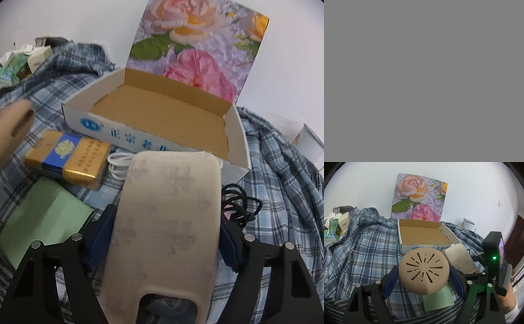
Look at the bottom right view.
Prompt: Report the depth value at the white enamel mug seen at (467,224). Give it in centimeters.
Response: Depth: 47.9 cm.

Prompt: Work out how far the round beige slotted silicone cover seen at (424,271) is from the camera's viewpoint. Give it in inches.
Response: Around 4.0 in.

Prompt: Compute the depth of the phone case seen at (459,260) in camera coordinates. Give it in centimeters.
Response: 19.2 cm from the camera.

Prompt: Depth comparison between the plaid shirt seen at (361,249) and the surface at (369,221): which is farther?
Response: The surface at (369,221) is the more distant one.

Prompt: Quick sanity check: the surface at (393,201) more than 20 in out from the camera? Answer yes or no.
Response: No.

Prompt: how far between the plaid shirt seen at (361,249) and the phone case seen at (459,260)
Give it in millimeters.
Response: Somewhere around 292 mm.

